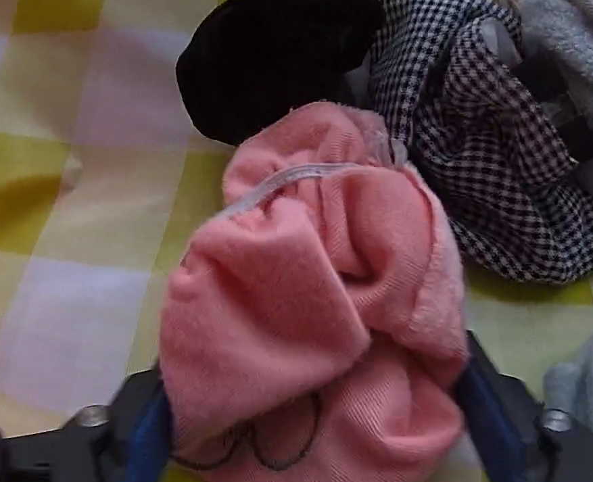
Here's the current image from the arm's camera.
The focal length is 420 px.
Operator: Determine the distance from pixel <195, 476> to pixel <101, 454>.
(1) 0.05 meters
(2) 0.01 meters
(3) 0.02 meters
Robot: (1)
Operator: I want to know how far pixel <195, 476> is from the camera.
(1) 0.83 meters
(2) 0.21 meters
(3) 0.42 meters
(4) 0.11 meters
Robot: (4)
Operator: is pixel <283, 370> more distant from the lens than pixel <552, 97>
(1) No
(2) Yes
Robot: (1)
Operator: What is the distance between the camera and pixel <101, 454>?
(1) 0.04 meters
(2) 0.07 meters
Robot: (2)
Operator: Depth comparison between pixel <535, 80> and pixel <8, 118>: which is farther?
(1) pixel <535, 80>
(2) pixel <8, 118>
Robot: (2)
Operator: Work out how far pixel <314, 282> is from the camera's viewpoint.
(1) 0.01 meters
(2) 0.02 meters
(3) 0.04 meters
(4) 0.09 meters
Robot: (4)
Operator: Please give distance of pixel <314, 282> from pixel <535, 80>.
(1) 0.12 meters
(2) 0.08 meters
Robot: (1)
